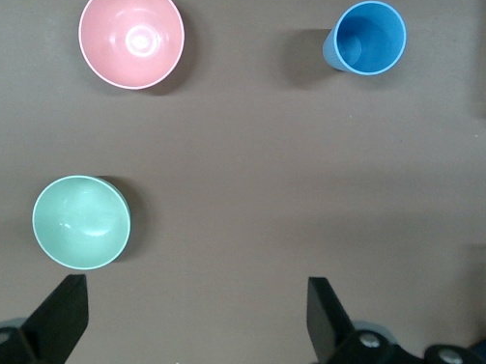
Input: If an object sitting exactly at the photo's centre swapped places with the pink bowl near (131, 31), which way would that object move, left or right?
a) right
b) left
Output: b
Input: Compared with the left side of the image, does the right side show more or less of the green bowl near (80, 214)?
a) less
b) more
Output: a
